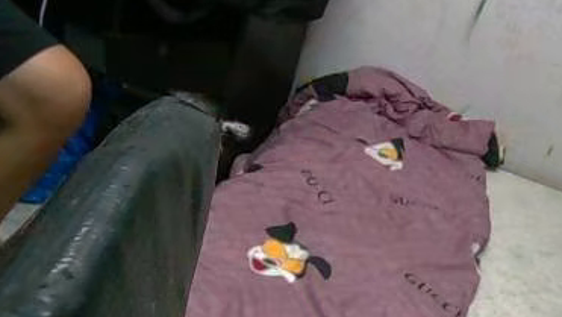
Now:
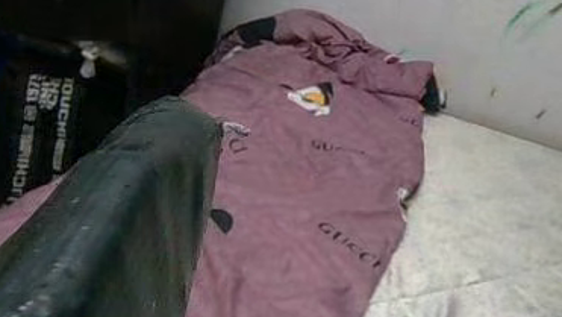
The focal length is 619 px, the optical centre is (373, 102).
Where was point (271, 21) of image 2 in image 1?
[344, 77]
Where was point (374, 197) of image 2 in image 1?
[450, 251]
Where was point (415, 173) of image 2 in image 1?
[484, 229]
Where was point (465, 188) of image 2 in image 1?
[529, 245]
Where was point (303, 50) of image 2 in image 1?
[374, 106]
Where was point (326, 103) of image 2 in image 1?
[399, 159]
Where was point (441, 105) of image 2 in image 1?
[500, 161]
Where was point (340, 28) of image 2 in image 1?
[407, 85]
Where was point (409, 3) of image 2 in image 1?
[473, 65]
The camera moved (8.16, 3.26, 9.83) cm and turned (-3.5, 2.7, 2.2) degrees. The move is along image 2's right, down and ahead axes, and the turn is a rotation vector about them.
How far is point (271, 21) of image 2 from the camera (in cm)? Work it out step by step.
Match in image 1: (344, 77)
Lens distortion: small
Corrected for the turn = (344, 77) rotated by (3.5, -2.7, -2.2) degrees = (313, 41)
Parallax in x = 313 - 271 = 42 px
Pixels from centre = 313 - 373 = -60 px
Depth = (focal length * move right - pixels from centre * move ahead) / parallax = (619 * 8.16 - (-60) * 9.83) / 42 = (5051.04 - (-589.8)) / 42 = 5640.84 / 42 = 134.3 cm
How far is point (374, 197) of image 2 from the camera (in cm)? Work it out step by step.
Match in image 1: (450, 251)
Lens distortion: small
Corrected for the turn = (450, 251) rotated by (3.5, -2.7, -2.2) degrees = (425, 208)
Parallax in x = 425 - 374 = 51 px
Pixels from centre = 425 - 373 = 52 px
Depth = (focal length * move right - pixels from centre * move ahead) / parallax = (619 * 8.16 - 52 * 9.83) / 51 = (5051.04 - 511.16) / 51 = 4539.88 / 51 = 89.0 cm
